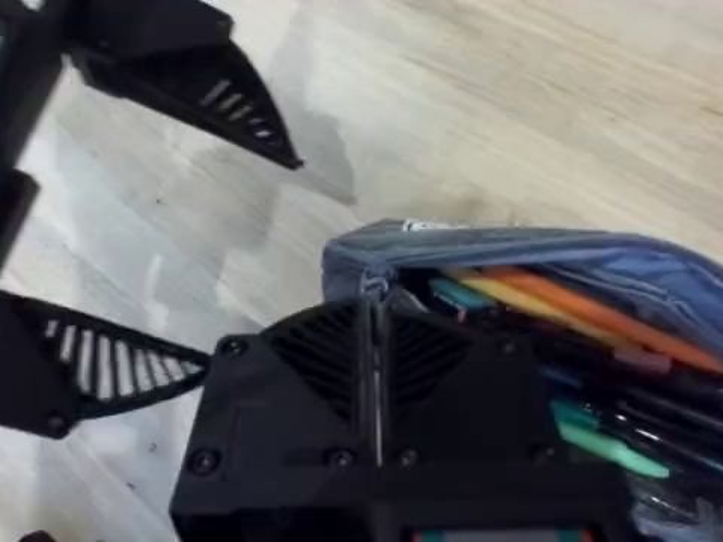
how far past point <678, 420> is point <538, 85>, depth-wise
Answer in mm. 80
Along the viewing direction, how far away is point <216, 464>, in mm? 110
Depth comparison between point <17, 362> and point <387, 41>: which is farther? point <387, 41>
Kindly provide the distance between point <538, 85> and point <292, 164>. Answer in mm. 159
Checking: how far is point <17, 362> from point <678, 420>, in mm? 262
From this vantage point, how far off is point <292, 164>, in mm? 258
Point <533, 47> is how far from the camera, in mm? 322
